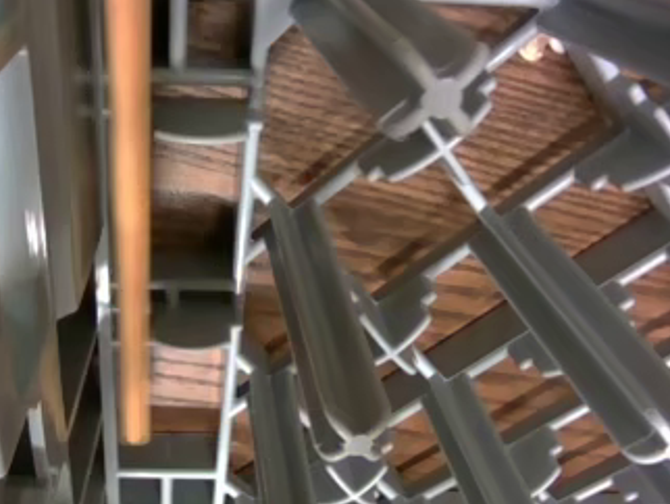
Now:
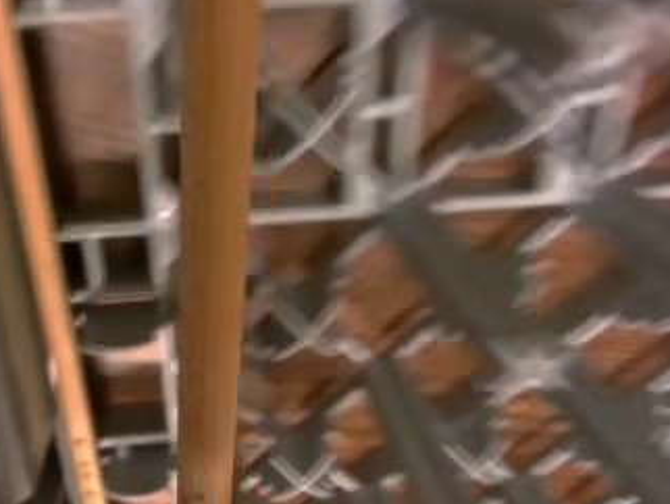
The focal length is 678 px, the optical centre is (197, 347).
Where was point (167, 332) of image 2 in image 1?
[257, 130]
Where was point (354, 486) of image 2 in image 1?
[430, 372]
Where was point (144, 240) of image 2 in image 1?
[249, 4]
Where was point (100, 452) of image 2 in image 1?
[149, 298]
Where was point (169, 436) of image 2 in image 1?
[234, 285]
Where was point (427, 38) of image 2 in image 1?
out of view
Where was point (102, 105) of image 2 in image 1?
out of view
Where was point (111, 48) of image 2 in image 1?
out of view
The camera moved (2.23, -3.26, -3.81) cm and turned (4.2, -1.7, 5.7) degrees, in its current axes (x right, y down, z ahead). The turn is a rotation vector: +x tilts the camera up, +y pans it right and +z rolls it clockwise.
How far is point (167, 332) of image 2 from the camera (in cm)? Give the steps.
Same point in image 1: (257, 130)
Lens distortion: small
Corrected for the turn = (257, 130) rotated by (-4.2, 1.7, -5.7) degrees = (257, 177)
Disparity in y = 177 − 332 = -155 px
Pixels from centre = 177 − 347 = -170 px
Depth = (focal length × move down − pixels from centre × move ahead) / disparity = (678 × (-3.26) − (-170) × (-3.81)) / (-155) = (-2210.28 − 647.7) / (-155) = -2857.98 / (-155) = 18.4 cm
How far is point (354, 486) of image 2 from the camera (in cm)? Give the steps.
Same point in image 1: (430, 372)
Lens distortion: small
Corrected for the turn = (430, 372) rotated by (-4.2, 1.7, -5.7) degrees = (458, 398)
Disparity in x = 458 − 354 = 104 px
Pixels from centre = 458 − 197 = 261 px
Depth = (focal length × move right − pixels from centre × move ahead) / disparity = (678 × 2.23 − 261 × (-3.81)) / 104 = (1511.94 − (-994.41)) / 104 = 2506.35 / 104 = 24.1 cm
